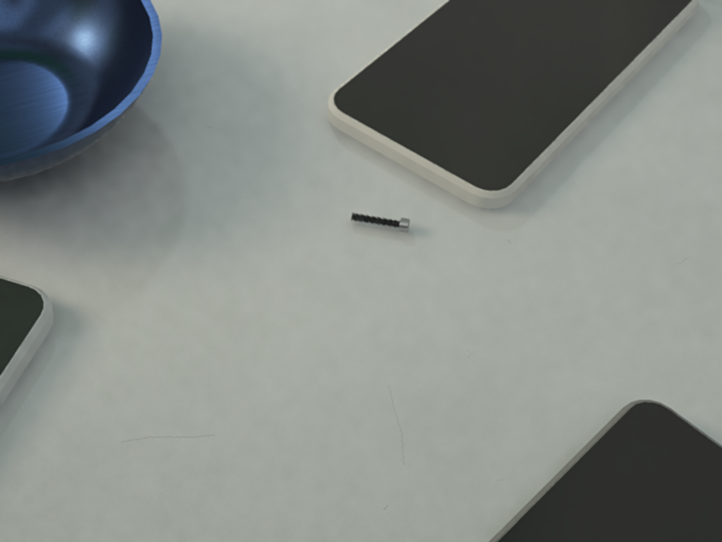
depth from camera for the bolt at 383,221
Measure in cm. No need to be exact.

Approximately 38 cm.

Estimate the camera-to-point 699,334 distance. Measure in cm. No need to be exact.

Approximately 36 cm.

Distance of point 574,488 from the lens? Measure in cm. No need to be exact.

Approximately 31 cm.

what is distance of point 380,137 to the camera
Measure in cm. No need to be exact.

Approximately 40 cm.

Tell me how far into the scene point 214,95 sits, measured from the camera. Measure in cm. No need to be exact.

Approximately 42 cm.

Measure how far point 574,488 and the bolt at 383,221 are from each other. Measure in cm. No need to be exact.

Approximately 11 cm.

